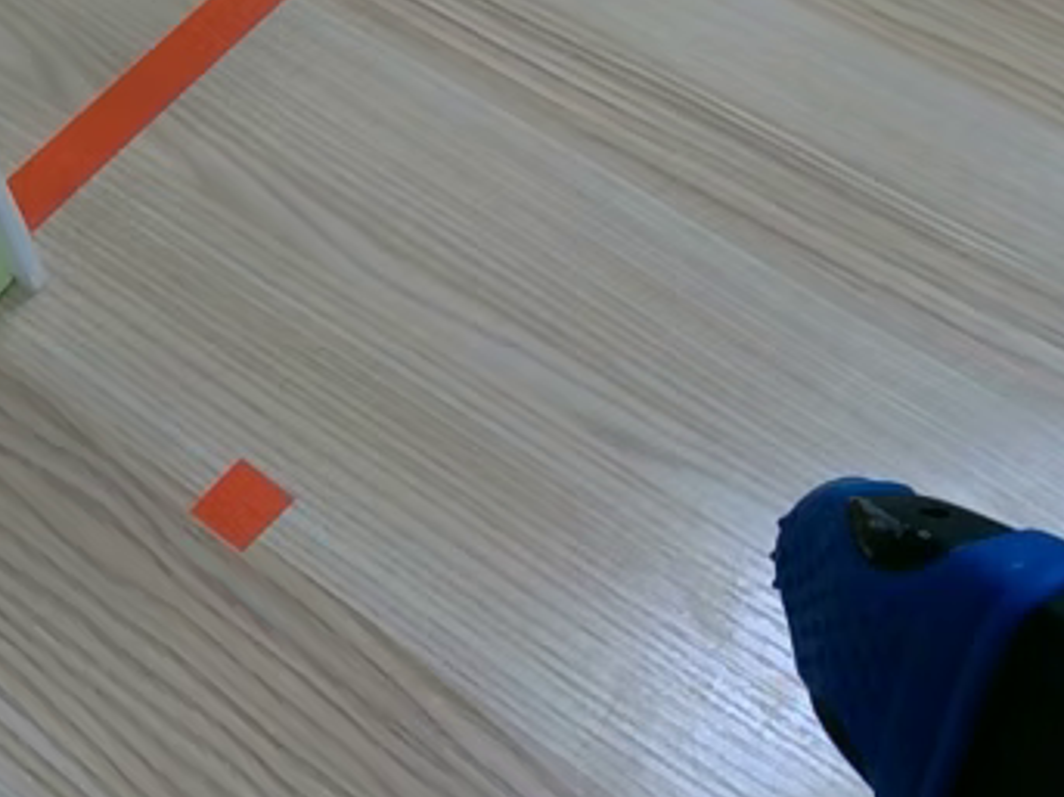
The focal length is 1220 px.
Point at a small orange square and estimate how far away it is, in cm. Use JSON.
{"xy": [243, 503], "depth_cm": 33.0}
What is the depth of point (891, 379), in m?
0.342
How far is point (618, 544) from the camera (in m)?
0.323
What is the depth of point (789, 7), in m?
0.399
